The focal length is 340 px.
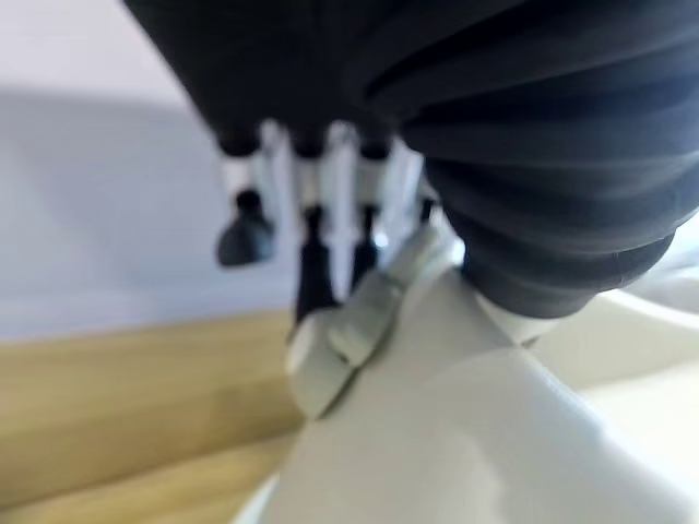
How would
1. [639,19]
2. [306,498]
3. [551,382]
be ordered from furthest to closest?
[306,498] → [551,382] → [639,19]

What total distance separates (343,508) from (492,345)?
0.211ft

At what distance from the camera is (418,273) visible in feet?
0.413

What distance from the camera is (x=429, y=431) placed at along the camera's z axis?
0.293 ft

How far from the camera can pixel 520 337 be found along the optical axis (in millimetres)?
102

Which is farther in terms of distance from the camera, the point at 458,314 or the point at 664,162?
the point at 458,314

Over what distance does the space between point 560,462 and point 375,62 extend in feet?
0.290

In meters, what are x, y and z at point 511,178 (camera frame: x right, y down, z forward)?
(0.030, -0.020, 0.066)

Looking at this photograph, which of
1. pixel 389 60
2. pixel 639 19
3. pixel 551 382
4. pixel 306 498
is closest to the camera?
pixel 639 19

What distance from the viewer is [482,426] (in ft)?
0.274

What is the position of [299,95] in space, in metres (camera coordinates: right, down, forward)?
(-0.015, -0.047, 0.087)

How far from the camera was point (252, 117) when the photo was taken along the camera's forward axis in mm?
94

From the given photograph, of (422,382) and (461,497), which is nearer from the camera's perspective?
(461,497)

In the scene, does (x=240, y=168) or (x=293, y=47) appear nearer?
(x=293, y=47)

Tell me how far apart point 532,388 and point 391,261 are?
0.067 m

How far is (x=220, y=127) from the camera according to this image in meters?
0.097

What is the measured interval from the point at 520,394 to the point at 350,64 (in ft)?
0.276

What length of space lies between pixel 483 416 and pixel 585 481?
0.075ft

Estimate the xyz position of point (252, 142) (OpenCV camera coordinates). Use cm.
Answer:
(-3.2, -4.3, 10.5)

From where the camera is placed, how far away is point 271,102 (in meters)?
0.089

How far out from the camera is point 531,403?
81 mm

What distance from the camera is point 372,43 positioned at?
6.2 cm
